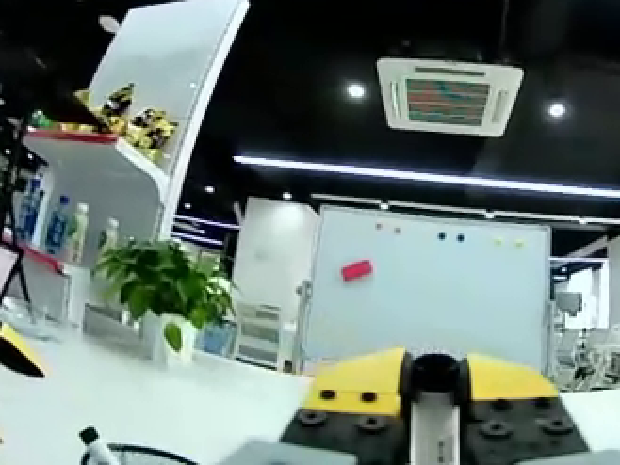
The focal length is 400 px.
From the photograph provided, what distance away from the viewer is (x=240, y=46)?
3.331m

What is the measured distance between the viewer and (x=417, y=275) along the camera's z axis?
1.394 meters

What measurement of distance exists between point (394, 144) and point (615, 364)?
3.656 m

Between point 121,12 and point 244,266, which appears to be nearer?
point 121,12

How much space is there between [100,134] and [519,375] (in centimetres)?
120.8

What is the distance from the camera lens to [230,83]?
391.4cm

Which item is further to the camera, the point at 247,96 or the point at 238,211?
the point at 238,211

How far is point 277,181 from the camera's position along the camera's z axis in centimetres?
581.5

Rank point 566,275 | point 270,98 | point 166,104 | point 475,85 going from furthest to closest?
1. point 566,275
2. point 270,98
3. point 475,85
4. point 166,104

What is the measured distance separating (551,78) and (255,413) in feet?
10.779

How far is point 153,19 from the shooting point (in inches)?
61.08

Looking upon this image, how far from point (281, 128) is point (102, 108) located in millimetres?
3548

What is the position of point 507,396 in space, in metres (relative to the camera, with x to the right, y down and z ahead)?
(0.041, 0.039, 0.076)

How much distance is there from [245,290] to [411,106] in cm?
374.5

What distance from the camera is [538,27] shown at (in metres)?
2.228

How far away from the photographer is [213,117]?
4615 millimetres

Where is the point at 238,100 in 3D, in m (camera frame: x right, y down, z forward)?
(-0.844, -1.384, 4.178)

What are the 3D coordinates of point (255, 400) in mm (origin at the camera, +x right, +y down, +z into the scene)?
(-137, 353, 793)

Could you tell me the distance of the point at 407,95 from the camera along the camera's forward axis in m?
2.583

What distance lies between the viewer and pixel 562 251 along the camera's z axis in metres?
5.314

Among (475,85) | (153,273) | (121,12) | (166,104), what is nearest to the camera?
(153,273)

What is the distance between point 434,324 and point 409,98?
5.981 ft

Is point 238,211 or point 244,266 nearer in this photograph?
point 244,266
